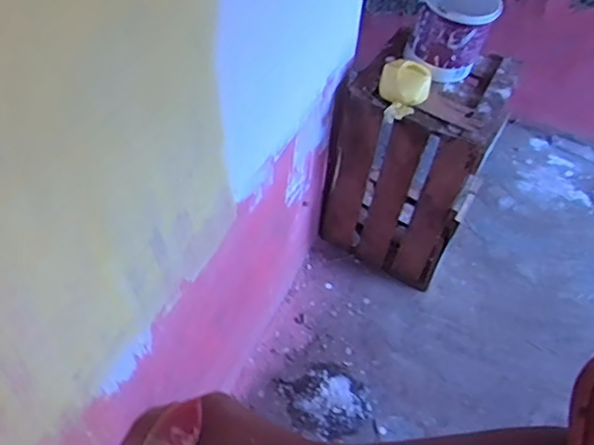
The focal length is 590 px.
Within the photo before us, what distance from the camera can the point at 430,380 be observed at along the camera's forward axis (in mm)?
1554

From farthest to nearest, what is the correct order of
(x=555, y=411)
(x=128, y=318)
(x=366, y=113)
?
(x=555, y=411) → (x=366, y=113) → (x=128, y=318)

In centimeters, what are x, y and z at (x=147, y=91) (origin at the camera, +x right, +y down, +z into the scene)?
(-17.4, -15.3, 67.7)

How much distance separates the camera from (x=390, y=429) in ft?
4.748

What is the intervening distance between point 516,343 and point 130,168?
130.6cm

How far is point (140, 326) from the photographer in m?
0.864

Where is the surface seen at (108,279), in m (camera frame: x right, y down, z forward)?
(-0.239, 0.073, 0.734)

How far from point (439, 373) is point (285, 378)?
16.07 inches

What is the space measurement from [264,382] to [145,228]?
0.817 meters

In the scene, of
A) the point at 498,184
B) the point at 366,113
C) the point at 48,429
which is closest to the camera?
the point at 48,429

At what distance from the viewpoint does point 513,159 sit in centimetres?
205.2

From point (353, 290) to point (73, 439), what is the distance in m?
1.010

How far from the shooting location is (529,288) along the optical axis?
179.1 centimetres

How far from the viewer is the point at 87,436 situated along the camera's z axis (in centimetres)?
83.5

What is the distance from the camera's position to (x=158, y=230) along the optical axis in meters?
0.802

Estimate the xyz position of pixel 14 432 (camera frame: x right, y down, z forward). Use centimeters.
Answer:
(-32.7, 24.3, 66.1)

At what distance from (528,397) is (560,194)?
0.759 m

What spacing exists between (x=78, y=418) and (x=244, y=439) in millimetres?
538

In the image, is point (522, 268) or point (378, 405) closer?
point (378, 405)

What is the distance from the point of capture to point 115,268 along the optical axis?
748mm

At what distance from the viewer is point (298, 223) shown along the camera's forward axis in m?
1.500

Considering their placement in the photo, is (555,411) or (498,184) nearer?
(555,411)
